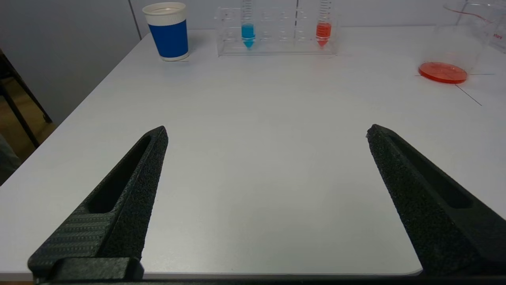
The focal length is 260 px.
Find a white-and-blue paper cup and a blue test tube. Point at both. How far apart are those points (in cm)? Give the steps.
White-and-blue paper cup: at (166, 14), depth: about 44.2 cm
Blue test tube: at (248, 20), depth: about 52.5 cm
Gap across the image: about 14.6 cm
Depth gap = 52.5 - 44.2 = 8.3 cm
Total distance = sqrt(gap across the image^2 + depth gap^2) = sqrt(14.6^2 + 8.3^2) = 16.8 cm
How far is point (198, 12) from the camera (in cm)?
62.8
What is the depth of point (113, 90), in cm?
42.3
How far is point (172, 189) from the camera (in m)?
0.267
